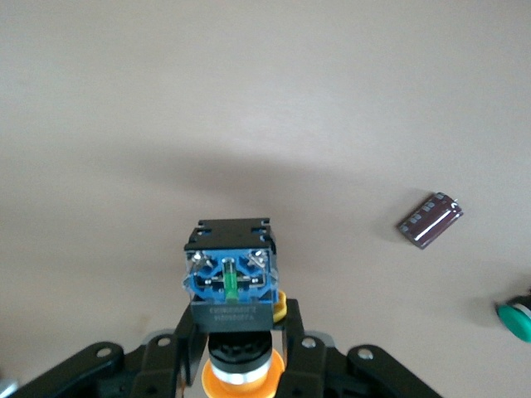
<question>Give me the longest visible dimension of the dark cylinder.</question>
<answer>~2.2 inches</answer>
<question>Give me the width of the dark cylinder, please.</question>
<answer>~1.3 inches</answer>
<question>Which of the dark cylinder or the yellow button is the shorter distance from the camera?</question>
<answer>the yellow button</answer>
